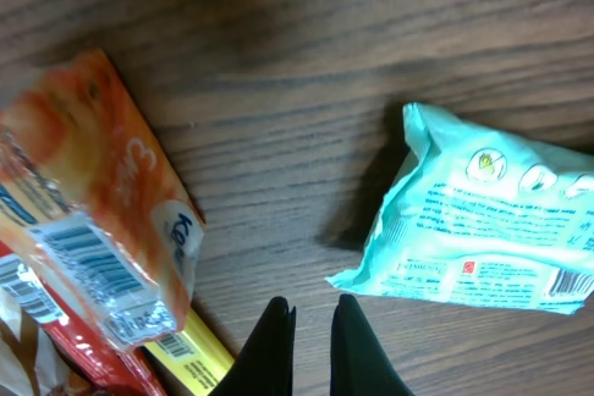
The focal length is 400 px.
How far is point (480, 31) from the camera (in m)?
0.129
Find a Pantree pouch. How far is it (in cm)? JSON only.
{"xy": [516, 216], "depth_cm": 13.5}
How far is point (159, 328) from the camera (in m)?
0.112
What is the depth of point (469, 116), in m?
0.144
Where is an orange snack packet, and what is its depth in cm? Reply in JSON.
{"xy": [56, 168], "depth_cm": 8.5}
